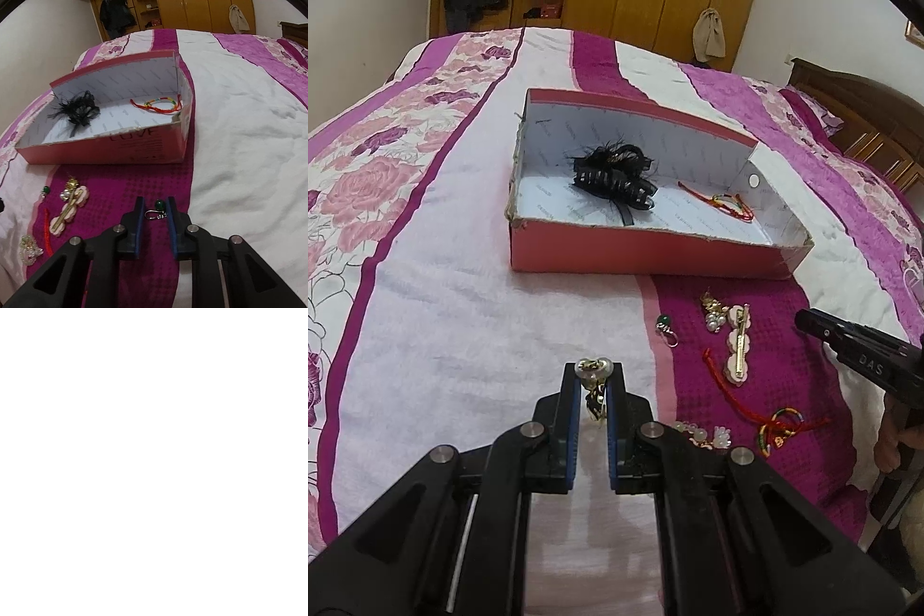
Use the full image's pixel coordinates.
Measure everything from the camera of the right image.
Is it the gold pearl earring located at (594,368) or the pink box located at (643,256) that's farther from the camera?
pink box
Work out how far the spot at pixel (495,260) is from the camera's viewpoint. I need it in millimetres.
188
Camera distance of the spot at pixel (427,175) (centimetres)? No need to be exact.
23
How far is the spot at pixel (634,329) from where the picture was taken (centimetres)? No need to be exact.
19
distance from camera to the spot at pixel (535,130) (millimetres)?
234
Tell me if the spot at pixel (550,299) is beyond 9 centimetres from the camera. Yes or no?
yes
